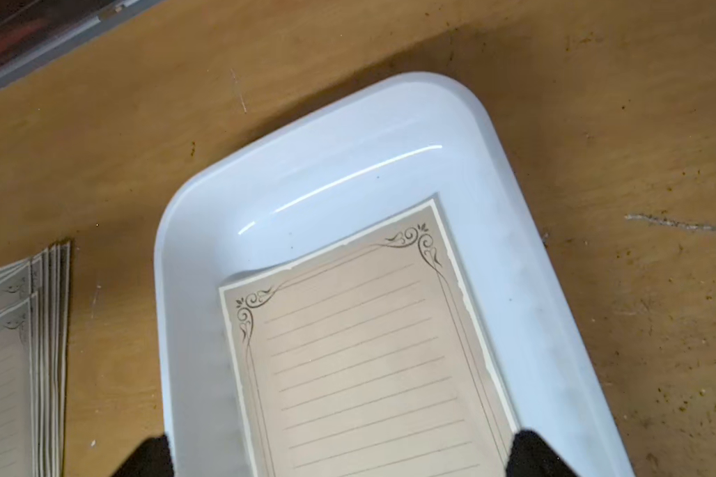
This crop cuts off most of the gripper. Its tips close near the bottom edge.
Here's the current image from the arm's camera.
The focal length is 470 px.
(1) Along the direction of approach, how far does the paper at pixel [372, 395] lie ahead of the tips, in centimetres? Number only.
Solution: 16.4
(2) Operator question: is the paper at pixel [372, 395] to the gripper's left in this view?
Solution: No
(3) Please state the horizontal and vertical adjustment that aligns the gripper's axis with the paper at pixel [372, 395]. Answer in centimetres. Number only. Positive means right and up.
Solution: 2.8, -16.7
